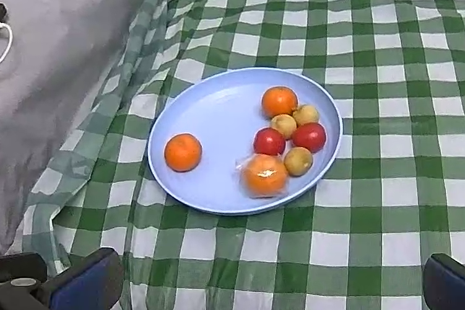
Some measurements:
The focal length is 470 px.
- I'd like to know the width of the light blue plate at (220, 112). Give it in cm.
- approximately 19.3 centimeters
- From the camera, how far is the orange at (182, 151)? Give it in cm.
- approximately 44.9 centimeters
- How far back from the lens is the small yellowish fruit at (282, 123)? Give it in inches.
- approximately 18.1 inches
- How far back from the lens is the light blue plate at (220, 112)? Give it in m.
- approximately 0.507 meters
